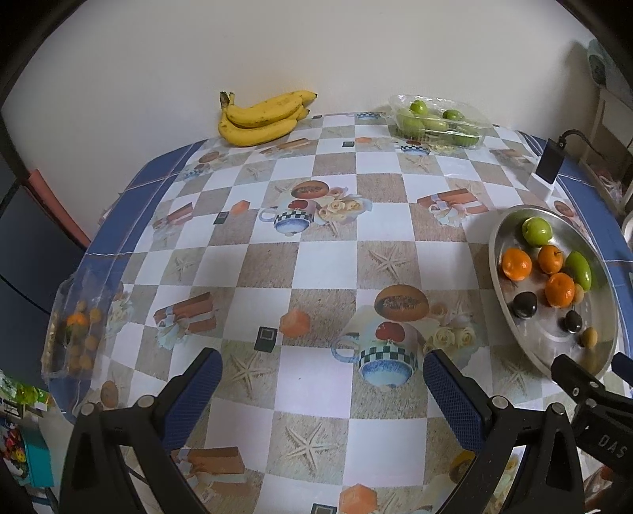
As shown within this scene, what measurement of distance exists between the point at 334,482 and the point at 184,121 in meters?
0.759

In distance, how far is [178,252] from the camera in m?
0.308

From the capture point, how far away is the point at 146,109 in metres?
0.418

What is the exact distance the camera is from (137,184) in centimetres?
48.7

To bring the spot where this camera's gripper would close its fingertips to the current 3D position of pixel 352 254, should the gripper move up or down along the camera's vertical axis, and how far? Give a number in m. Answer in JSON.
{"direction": "up", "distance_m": 0.060}

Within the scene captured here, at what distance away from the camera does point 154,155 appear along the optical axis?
0.545 m

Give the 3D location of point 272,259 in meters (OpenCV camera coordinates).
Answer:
(-0.055, -0.021, 0.272)

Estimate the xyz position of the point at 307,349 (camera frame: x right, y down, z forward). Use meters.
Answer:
(-0.011, 0.064, 0.212)

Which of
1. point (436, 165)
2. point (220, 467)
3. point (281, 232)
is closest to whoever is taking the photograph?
point (220, 467)

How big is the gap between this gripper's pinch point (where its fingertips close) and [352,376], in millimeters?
85

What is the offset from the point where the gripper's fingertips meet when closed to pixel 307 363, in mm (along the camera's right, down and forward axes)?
(-11, 41, 75)

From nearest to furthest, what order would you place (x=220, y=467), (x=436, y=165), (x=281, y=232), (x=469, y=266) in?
(x=220, y=467) < (x=469, y=266) < (x=281, y=232) < (x=436, y=165)

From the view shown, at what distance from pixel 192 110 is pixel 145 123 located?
17.8 cm

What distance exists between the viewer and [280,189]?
13.14 inches

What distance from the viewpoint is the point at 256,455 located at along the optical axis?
167 mm

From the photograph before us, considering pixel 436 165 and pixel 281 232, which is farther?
pixel 436 165

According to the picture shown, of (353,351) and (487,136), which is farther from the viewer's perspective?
(487,136)

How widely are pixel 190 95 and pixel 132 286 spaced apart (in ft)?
1.576

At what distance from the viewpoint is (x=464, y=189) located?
11.17 inches

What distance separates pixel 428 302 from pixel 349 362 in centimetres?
9.4

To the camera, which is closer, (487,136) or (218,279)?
(218,279)

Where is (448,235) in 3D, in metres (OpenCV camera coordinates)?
(0.147, -0.049, 0.251)

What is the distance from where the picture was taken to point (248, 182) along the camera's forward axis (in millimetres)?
357

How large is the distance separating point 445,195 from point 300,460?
0.343 m

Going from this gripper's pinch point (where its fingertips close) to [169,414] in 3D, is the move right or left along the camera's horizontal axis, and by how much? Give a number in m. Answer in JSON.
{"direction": "left", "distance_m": 0.049}

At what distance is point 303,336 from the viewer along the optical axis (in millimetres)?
219

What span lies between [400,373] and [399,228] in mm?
161
